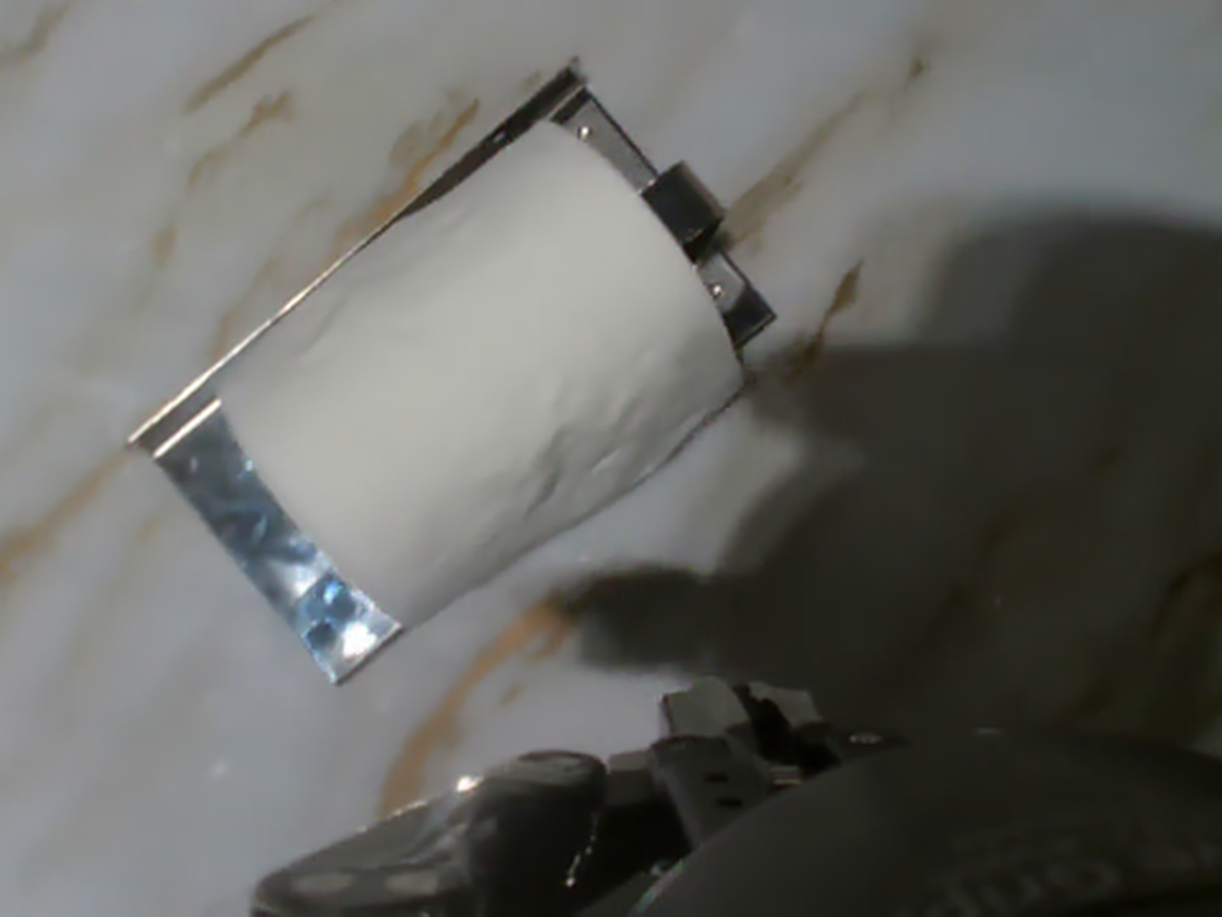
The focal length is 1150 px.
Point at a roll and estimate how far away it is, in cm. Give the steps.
Location: (497, 357)
Opposite edges: (295, 520), (670, 238)
Size in pixels = √((670 − 295)² + (520 − 238)²) = 469 px
Real size ≈ 10.6 cm
Distance = focal length × real size / size in pixels = 1150 × 10.6 / 469 = 26.0 cm
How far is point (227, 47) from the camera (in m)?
0.368
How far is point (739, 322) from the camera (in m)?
0.367
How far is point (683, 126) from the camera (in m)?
0.371
